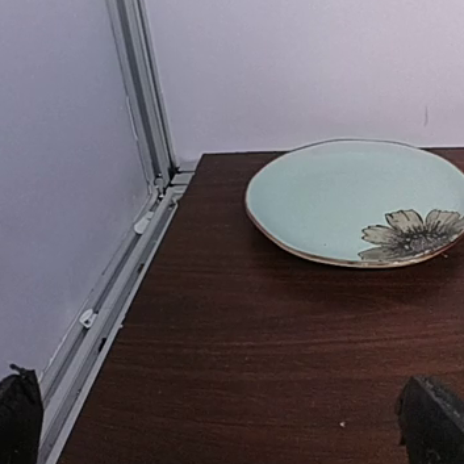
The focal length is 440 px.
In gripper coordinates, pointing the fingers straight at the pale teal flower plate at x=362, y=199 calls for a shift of 12.1 cm right and 8.4 cm down.
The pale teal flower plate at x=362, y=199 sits 30.5 cm from the gripper's fingertips.
